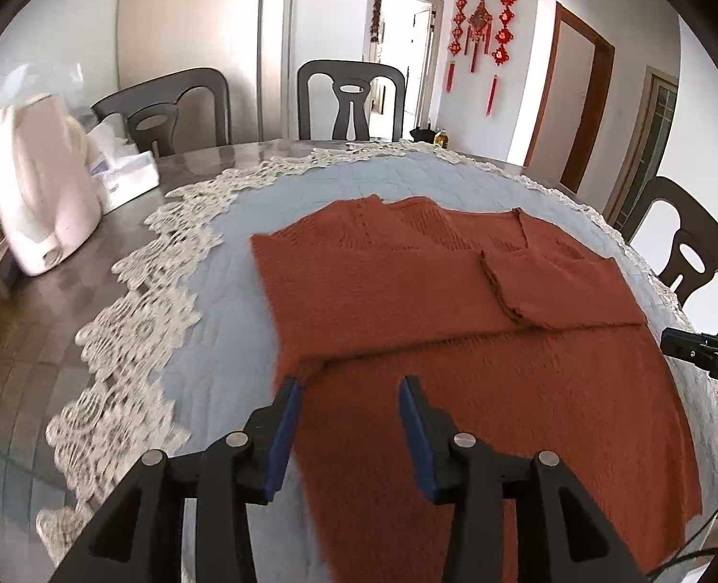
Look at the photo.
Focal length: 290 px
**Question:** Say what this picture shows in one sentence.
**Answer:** A rust-coloured knitted garment lies partly folded on a table covered with a light blue cloth, with black gripper jaws in the foreground.

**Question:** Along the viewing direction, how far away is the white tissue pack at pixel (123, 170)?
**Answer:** approx. 272 mm

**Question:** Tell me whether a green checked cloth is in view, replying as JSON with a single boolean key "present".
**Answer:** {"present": false}

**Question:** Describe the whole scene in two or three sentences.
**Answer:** A rust-coloured knitted garment is spread and partly folded on a table with a light blue, lace-edged cloth, and black gripper jaws reach in from the bottom. A pale pink kettle-like appliance and a white packet sit on the left side of the table. Dark chairs stand around it, and red decorations hang on a white wall near the doorways behind.

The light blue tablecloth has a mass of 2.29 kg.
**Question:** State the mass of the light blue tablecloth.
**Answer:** 2.29 kg

